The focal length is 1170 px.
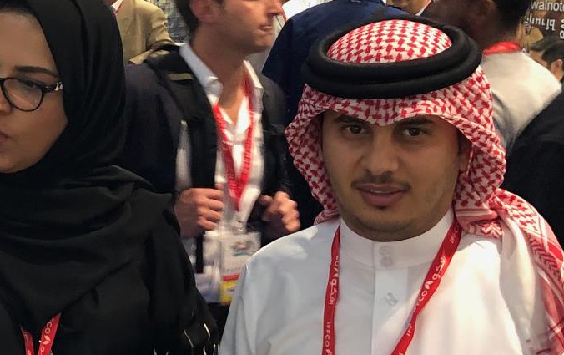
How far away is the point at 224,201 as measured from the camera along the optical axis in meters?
3.19

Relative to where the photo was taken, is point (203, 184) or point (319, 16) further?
point (319, 16)

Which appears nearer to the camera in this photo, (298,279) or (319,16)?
(298,279)

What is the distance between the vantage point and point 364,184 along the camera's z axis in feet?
5.22

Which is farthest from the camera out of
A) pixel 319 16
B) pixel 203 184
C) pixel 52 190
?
pixel 319 16

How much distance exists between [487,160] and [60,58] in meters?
0.67

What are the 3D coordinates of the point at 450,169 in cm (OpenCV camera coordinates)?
(22, -1, 162)

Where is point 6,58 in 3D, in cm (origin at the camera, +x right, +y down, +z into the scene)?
(-43, -19, 181)

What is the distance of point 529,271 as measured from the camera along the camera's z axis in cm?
163

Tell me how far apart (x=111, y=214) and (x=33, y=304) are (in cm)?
23

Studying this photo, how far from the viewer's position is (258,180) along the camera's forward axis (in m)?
3.29

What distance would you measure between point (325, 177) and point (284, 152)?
164 cm

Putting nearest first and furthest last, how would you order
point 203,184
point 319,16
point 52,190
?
point 52,190 → point 203,184 → point 319,16

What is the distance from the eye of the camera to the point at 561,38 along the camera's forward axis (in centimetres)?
635

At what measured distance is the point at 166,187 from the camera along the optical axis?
3156 millimetres

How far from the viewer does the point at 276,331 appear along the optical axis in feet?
5.56

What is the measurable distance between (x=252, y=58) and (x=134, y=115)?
269cm

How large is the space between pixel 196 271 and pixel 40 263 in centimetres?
136

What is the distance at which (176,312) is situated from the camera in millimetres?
1921

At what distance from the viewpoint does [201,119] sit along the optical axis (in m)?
3.23

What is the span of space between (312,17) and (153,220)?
2.91 m

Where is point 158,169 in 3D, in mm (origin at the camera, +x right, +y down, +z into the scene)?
(-334, -23, 3163)

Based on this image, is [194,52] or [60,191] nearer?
[60,191]
